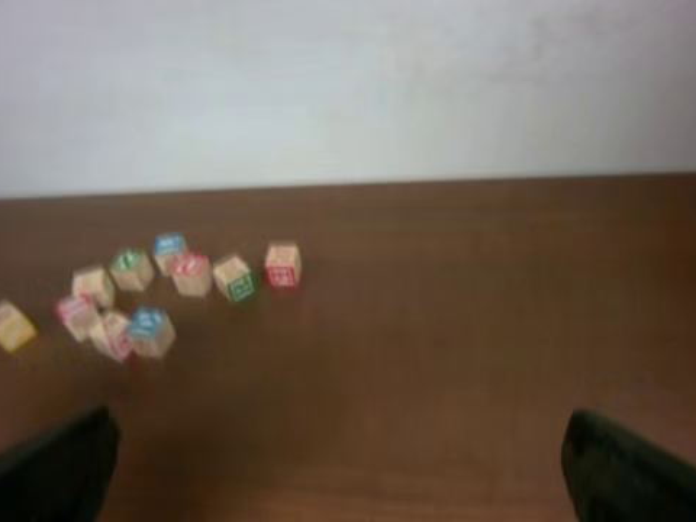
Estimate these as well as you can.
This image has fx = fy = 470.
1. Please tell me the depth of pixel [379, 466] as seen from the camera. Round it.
approx. 35 centimetres
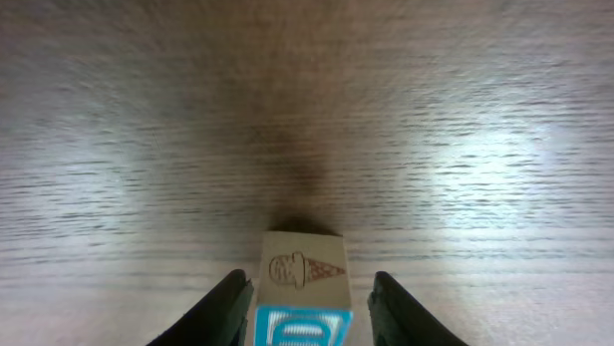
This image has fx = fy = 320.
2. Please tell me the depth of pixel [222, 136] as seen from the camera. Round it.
approx. 10 centimetres
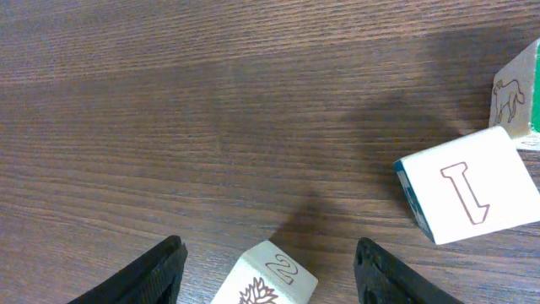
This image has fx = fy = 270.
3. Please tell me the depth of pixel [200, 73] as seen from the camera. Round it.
approx. 16 centimetres
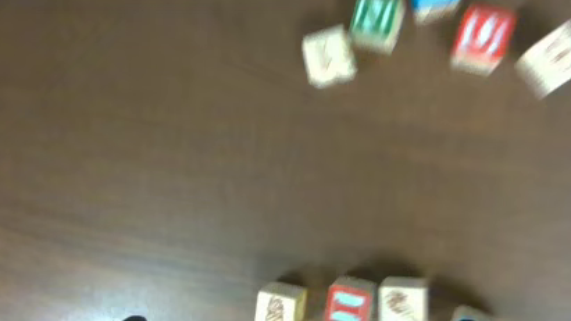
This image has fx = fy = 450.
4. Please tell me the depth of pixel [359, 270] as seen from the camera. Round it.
approx. 35 centimetres
